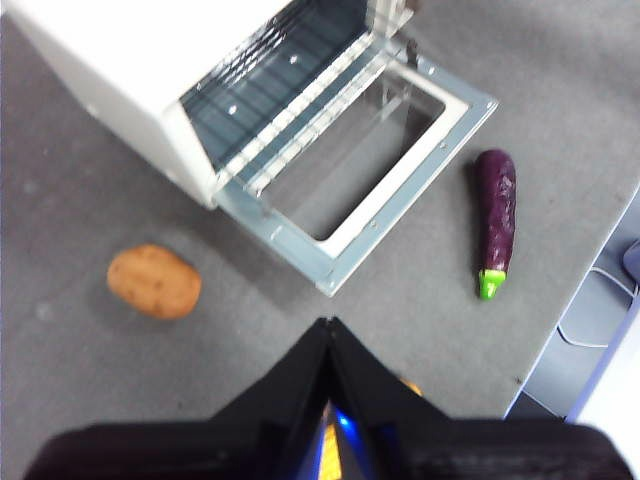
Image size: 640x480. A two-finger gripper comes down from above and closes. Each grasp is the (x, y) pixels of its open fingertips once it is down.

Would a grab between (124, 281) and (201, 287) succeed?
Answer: No

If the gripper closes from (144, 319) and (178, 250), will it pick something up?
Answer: Yes

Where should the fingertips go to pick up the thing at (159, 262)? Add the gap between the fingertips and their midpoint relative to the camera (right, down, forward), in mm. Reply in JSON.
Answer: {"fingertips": [[133, 319], [181, 247]], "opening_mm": 84, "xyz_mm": [-171, 43, 461]}

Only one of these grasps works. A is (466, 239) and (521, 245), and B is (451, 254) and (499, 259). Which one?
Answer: A

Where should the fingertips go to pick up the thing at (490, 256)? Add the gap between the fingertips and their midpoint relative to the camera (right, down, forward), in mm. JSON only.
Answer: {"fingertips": [[469, 223], [517, 226]], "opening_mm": 51, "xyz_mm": [181, -17, 498]}

